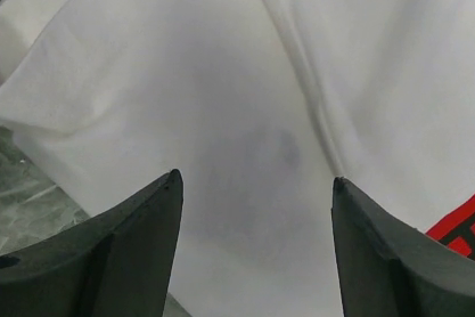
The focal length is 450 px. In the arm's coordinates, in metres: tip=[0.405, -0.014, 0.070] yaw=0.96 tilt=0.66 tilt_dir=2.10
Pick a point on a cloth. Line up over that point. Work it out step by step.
Cloth: pixel (414, 27)
Spot straight below the gripper: (224, 138)
Error right in the picture ≈ 0.089 m
Error up in the picture ≈ 0.048 m
Picture right, in the arm's axes = (cos(yaw), sin(yaw)) = (cos(0.96), sin(0.96)) = (0.574, 0.819)
Picture up, in the arm's axes = (-sin(yaw), cos(yaw)) = (-0.819, 0.574)
Move = error right × picture right + error up × picture up = 0.089 × (0.574, 0.819) + 0.048 × (-0.819, 0.574) = (0.012, 0.100) m
Target = tip + move = (0.405, -0.014) + (0.012, 0.100) = (0.417, 0.086) m
Length of the move = √(0.012² + 0.100²) = 0.101 m
Lined up before moving (within 0.02 m)? 0.101 ≥ 0.02, so no
